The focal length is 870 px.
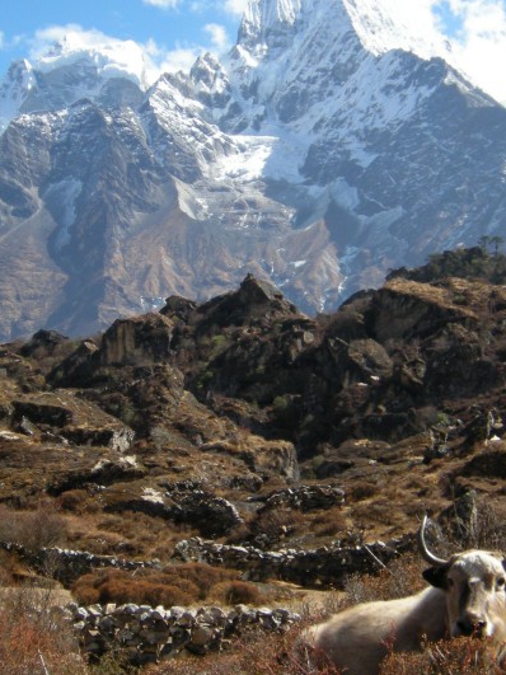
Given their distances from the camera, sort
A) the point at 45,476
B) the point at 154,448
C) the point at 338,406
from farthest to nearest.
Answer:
the point at 338,406
the point at 154,448
the point at 45,476

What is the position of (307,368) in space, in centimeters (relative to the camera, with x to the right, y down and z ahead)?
(426, 243, 6789)

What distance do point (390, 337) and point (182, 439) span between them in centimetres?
3017

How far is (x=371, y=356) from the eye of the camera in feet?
220

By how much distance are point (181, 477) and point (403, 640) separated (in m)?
28.9

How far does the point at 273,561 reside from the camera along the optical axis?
2075 cm

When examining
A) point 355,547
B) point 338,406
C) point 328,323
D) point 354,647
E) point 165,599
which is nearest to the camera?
point 354,647

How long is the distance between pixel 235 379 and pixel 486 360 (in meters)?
19.8

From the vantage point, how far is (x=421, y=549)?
22.6ft

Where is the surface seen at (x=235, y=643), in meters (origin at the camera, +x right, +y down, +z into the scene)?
(-0.19, 3.45, 9.69)

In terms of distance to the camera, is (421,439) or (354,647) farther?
(421,439)

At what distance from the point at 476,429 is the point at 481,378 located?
2201 cm

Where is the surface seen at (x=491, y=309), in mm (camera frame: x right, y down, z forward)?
(20232, -2338, 72887)

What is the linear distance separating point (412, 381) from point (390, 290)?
1723cm

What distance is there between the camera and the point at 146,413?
168 ft

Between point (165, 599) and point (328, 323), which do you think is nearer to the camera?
point (165, 599)

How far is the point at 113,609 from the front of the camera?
1153 cm

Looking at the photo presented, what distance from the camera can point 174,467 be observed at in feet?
123

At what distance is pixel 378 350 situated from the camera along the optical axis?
68.2 meters

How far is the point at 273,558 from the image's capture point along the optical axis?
2082 centimetres

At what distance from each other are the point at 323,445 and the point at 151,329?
25790mm

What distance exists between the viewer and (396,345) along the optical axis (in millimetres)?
70833

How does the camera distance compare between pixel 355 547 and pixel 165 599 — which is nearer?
pixel 165 599
